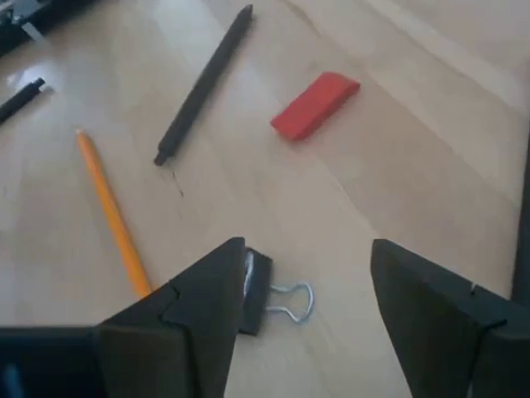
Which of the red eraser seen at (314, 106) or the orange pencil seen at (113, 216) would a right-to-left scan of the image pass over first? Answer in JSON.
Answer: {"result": "the red eraser"}
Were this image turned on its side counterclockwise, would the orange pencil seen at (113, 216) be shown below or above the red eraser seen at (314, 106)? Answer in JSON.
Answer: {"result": "below"}
